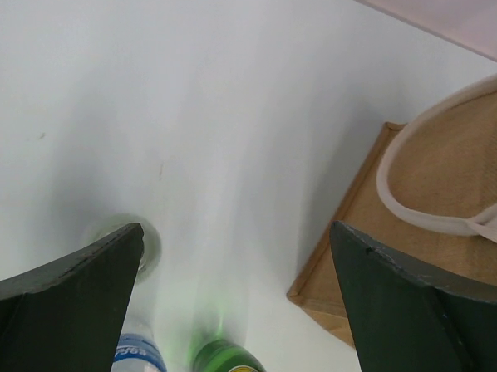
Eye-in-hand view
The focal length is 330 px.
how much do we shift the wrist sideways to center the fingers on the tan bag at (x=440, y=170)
right: 19.1 centimetres

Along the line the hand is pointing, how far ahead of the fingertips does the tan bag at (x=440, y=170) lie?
12.3 centimetres

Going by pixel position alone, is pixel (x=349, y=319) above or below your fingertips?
below

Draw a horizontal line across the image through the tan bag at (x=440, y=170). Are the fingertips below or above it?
below

